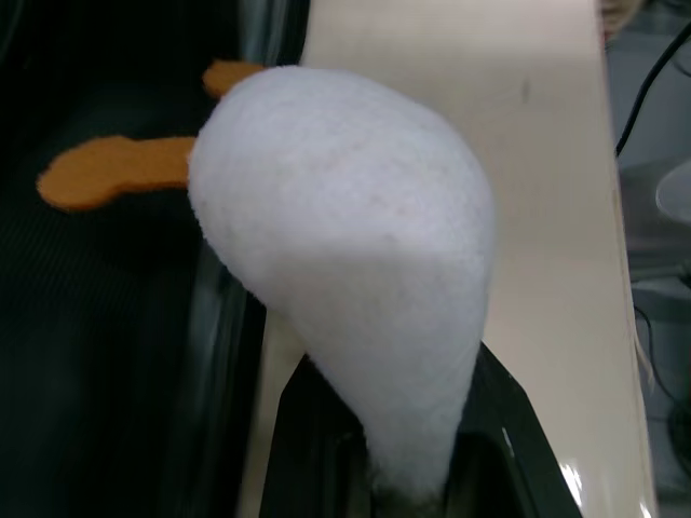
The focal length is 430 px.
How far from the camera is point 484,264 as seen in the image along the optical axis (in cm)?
5.9

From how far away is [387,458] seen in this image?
0.061 metres

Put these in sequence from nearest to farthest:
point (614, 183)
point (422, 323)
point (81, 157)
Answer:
point (422, 323)
point (81, 157)
point (614, 183)

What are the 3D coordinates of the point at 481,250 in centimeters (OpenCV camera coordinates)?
(1.9, -0.2, 5.8)

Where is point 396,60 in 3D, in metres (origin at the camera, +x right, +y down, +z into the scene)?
(0.019, -0.074, 0.156)

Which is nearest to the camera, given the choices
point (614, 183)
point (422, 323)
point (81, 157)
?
point (422, 323)

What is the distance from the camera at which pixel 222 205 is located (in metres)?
0.060

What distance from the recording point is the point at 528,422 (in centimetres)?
6.0

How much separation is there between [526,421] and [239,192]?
52mm

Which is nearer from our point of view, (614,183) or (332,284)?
(332,284)

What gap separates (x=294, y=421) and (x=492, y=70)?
0.145 m

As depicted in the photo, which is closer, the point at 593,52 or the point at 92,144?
the point at 92,144

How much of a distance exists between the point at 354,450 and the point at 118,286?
0.228 ft

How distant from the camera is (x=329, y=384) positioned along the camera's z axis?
6.4 centimetres

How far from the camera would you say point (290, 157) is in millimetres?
55

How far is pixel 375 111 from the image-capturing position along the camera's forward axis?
0.190ft

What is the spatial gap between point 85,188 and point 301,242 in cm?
5.9

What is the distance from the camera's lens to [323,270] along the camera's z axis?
0.054 metres

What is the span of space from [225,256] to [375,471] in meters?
0.038

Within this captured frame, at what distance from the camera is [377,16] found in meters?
0.165

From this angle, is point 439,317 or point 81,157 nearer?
point 439,317

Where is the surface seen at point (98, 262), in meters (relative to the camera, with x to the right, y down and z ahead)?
(-0.054, 0.000, 0.094)
